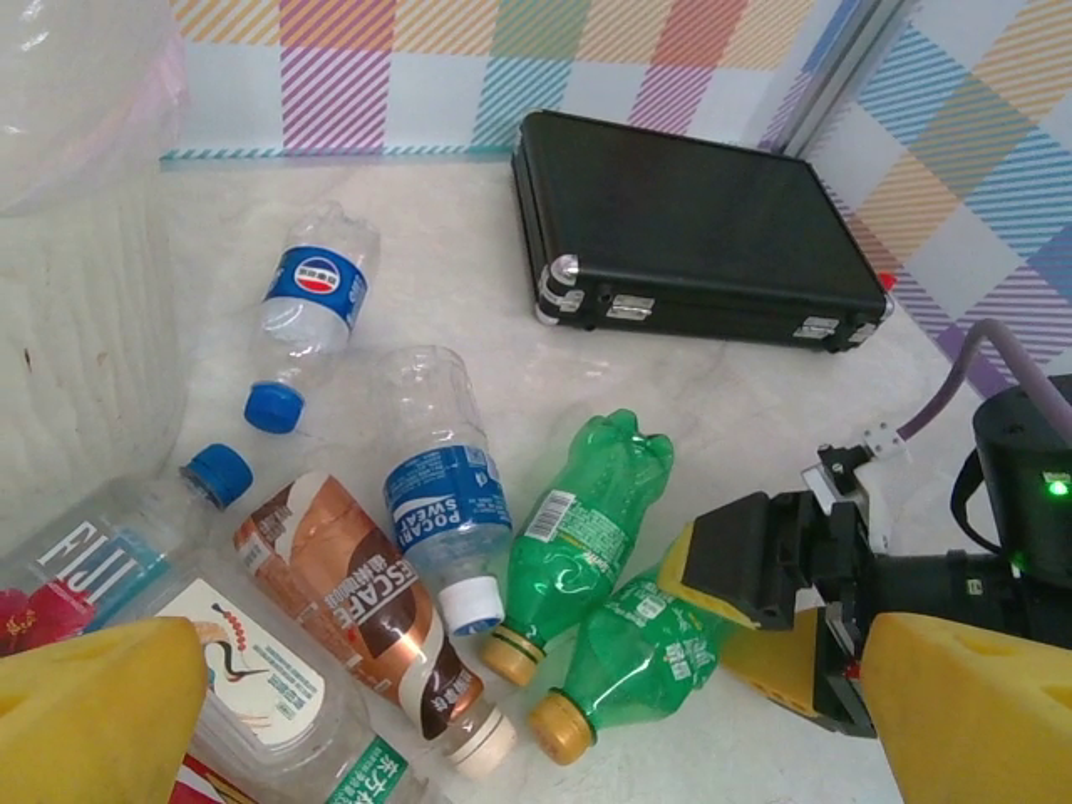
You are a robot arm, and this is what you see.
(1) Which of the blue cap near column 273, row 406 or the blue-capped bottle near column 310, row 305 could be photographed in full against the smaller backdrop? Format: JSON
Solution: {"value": "the blue cap"}
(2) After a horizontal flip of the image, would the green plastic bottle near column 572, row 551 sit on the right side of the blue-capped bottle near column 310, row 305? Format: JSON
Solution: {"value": "no"}
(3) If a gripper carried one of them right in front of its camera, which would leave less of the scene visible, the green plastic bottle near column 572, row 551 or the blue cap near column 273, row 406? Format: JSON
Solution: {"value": "the green plastic bottle"}
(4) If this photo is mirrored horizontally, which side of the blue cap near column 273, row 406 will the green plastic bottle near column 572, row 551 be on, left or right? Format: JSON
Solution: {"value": "left"}
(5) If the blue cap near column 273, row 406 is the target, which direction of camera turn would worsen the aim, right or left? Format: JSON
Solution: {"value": "right"}
